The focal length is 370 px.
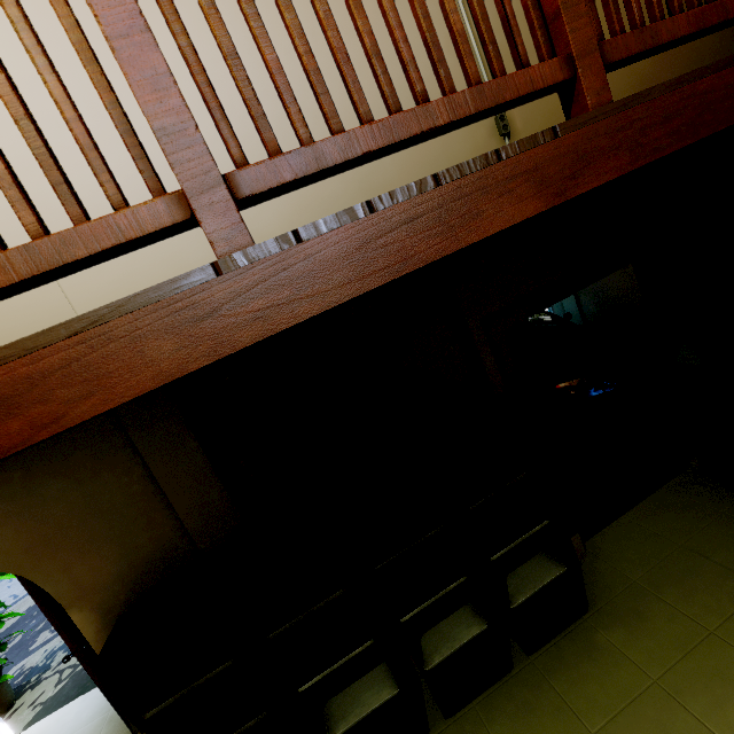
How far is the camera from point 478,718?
2406 millimetres

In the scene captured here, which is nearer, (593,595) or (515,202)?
(515,202)

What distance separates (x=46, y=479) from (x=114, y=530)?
0.46 meters

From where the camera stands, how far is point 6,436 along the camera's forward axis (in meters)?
0.77

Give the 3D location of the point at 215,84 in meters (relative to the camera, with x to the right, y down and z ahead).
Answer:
(-0.88, -1.65, 2.14)

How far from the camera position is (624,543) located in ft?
10.2

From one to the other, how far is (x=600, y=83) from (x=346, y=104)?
1712 millimetres

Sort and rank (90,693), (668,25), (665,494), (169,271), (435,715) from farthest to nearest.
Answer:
(90,693), (665,494), (435,715), (169,271), (668,25)

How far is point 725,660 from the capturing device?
216 centimetres

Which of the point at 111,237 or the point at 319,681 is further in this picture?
the point at 319,681

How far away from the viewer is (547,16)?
1.08 m

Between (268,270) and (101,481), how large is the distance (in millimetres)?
2025

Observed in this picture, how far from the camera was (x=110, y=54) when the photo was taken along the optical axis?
199cm

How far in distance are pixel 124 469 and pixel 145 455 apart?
0.46ft

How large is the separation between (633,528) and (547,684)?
1.54 m

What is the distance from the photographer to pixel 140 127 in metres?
2.06

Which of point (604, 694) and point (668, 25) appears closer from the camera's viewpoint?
point (668, 25)

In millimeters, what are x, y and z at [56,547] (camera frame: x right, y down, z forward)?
(-1778, 1035, 2104)

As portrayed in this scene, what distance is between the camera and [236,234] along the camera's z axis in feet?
2.82

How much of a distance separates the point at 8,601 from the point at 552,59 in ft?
44.8

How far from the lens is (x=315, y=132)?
2307 millimetres

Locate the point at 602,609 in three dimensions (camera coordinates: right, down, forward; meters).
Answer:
(1.73, 1.79, 2.70)

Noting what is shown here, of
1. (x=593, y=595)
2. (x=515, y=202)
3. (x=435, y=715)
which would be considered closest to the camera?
(x=515, y=202)
